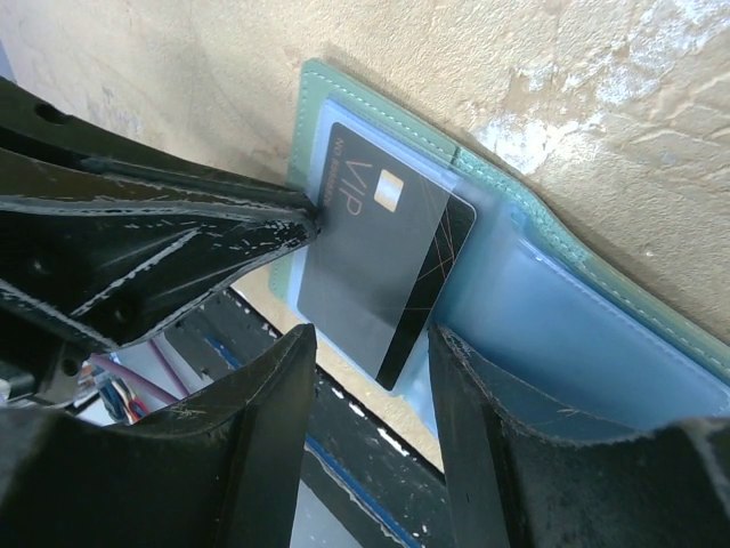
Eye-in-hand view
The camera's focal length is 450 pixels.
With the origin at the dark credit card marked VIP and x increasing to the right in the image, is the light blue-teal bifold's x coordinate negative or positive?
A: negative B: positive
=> B
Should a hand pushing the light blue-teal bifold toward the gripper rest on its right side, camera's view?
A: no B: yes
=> B
